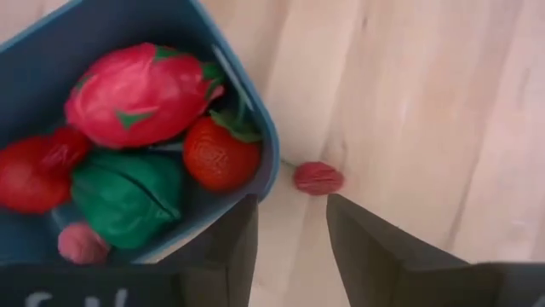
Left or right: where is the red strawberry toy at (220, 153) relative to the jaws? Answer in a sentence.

To center on the red strawberry toy at (220, 153), the arm must translate left.

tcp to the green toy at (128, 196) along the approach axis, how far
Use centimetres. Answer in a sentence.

The approach-axis offset between the TCP and the green toy at (128, 196) is 2.4 cm.

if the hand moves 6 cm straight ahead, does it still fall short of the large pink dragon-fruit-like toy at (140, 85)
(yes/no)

No.

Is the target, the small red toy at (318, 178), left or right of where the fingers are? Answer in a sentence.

To line up with the small red toy at (318, 178), the gripper must shift right.

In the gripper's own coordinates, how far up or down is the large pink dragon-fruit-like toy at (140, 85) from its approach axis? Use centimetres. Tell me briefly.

Move the gripper 4.1 cm up.

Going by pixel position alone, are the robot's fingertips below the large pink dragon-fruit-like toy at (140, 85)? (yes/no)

Yes.

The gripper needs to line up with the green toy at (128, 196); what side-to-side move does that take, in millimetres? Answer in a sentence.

The TCP must translate sideways to align with the green toy at (128, 196), by 81 mm left.

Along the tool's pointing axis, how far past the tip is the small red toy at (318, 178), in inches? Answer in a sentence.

Moving straight along its axis, the tool tip reaches the level of the small red toy at (318, 178) after 2.0 in.

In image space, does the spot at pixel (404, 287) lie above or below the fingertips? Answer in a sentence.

In the shot, the spot at pixel (404, 287) is below the fingertips.

